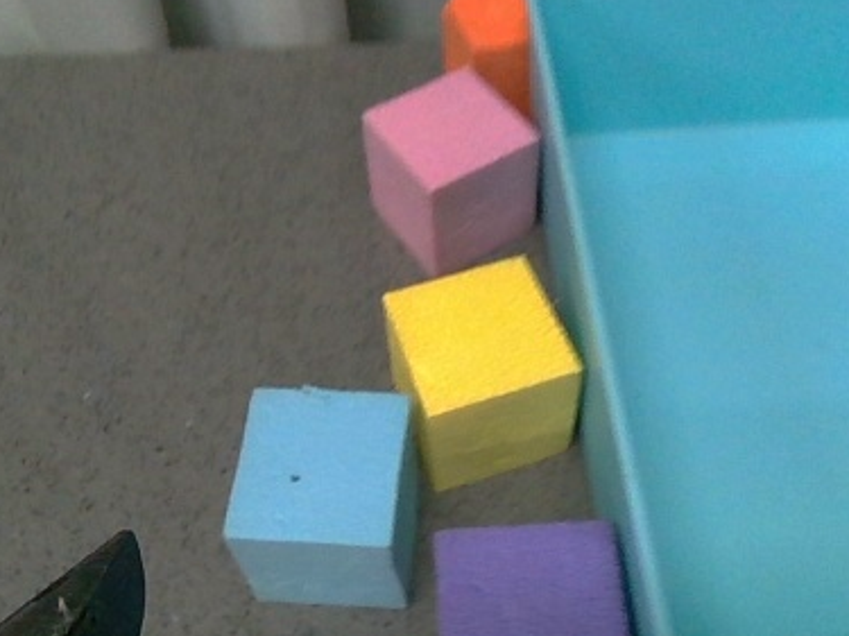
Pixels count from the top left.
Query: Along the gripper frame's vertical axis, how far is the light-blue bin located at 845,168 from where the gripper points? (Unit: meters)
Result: down by 0.079
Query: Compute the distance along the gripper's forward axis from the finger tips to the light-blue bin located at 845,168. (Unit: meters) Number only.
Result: 0.374
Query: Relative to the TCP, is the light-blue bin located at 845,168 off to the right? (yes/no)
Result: Yes
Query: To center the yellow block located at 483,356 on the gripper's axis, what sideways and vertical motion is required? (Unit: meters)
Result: right by 0.014; down by 0.097
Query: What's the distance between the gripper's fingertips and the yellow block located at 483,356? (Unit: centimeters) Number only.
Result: 23.3
